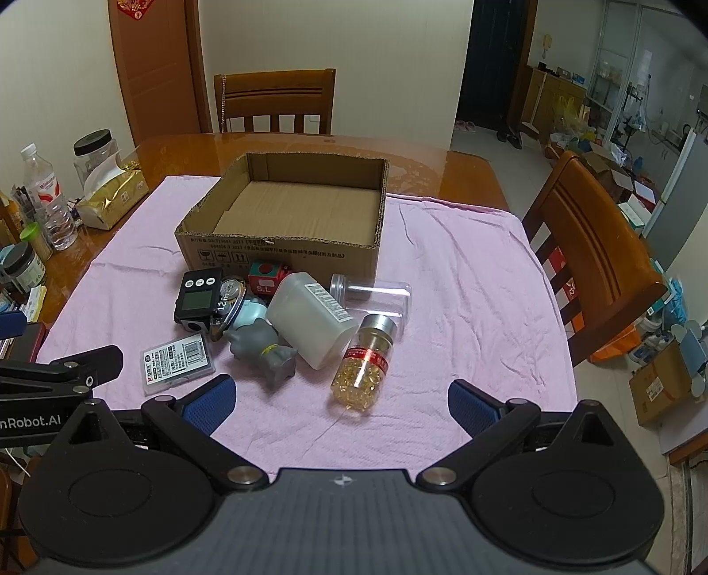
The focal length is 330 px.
Is the pink cloth seen at <465, 301> or is the white plastic bottle seen at <310, 319> the farther one from the camera?
the pink cloth

Is the empty cardboard box seen at <283, 254> or is the grey figurine seen at <266, 347> the farther one from the camera?
the empty cardboard box

Is the spot at <310, 91> or is the flat labelled case seen at <177, 365> the farther one from the camera?
the spot at <310, 91>

I wonder if the spot at <184, 236> is further away from the camera than the spot at <497, 132>.
no

